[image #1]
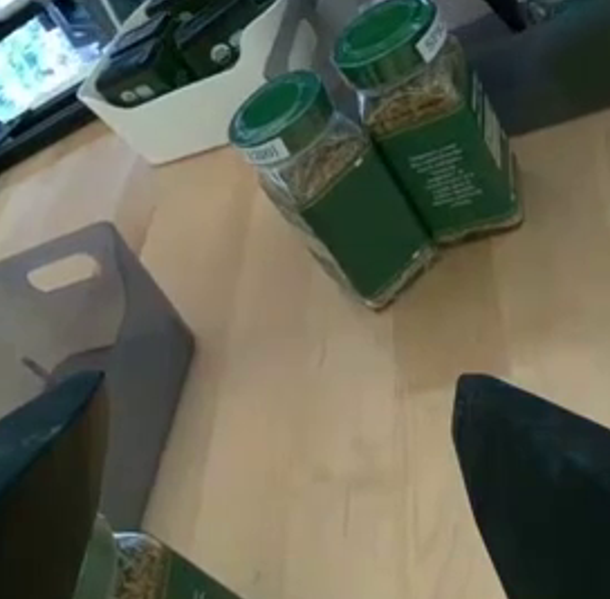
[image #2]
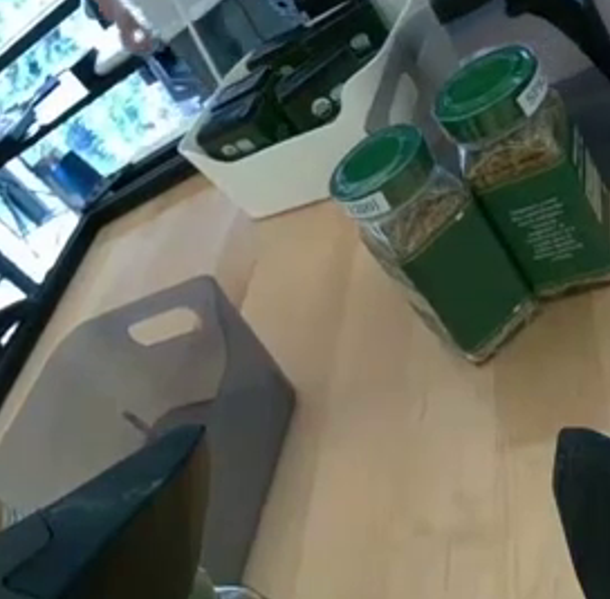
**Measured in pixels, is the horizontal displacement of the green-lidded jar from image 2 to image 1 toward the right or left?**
left

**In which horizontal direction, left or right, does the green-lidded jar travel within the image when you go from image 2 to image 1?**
left

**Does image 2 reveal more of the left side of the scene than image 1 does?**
yes

